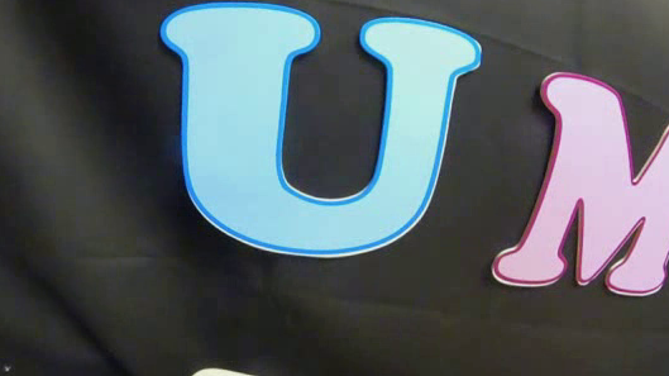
- the spot at pixel (562, 274) z distance from camera: 42.2cm
- camera distance the spot at pixel (348, 314) minus the spot at pixel (156, 34): 7.6cm
- depth margin the spot at pixel (229, 333) over the spot at pixel (227, 108): 6.2cm
- camera-to-spot at pixel (376, 142) distance: 39.0cm
- sensor-to-spot at pixel (378, 66) distance: 37.6cm
